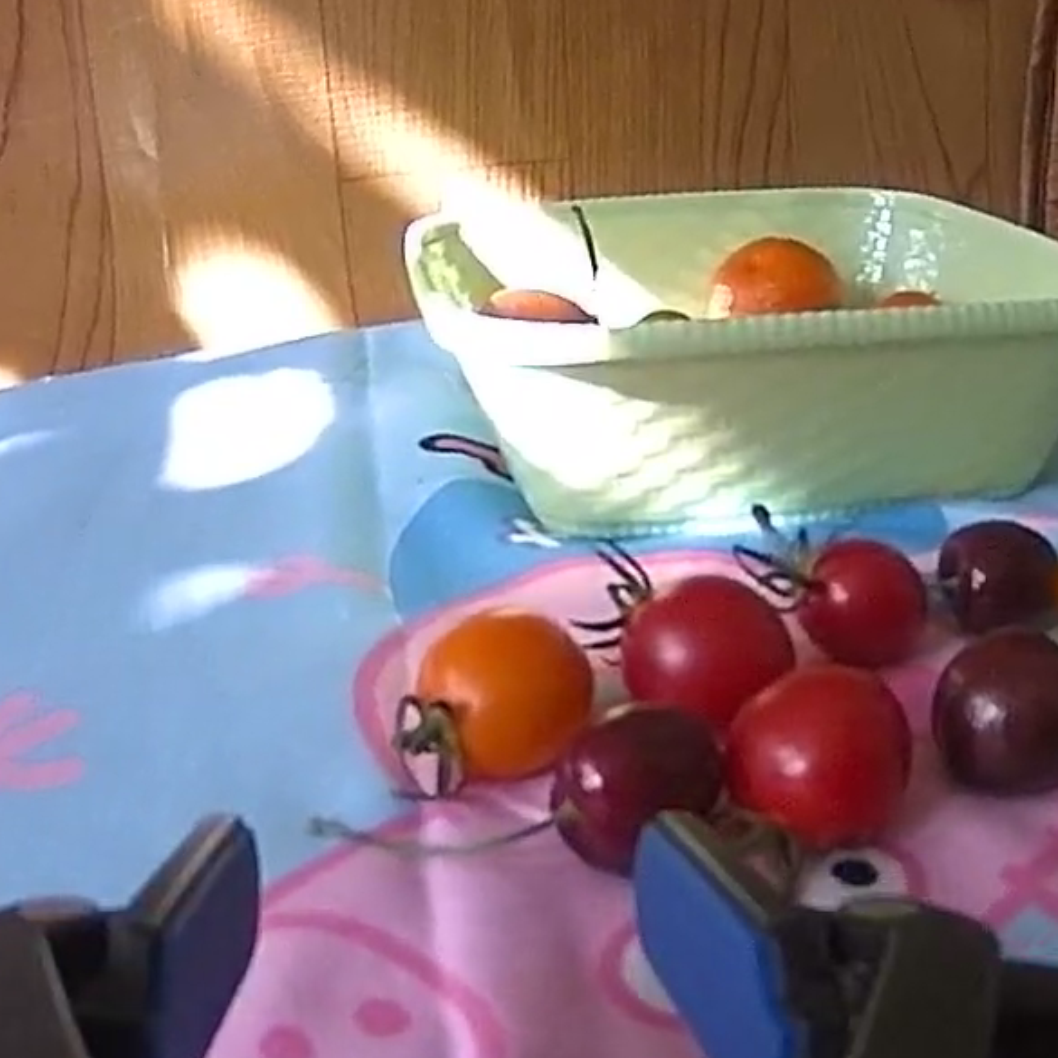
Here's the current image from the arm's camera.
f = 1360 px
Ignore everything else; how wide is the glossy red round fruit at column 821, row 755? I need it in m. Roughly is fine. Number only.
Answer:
0.03
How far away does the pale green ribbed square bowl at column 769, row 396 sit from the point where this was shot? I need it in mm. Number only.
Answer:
283
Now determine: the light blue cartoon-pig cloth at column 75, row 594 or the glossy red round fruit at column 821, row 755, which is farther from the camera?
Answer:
light blue cartoon-pig cloth
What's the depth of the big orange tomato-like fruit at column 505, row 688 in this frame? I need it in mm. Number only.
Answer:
222
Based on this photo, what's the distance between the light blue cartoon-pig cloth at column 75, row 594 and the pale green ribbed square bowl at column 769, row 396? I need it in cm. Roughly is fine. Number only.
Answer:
16
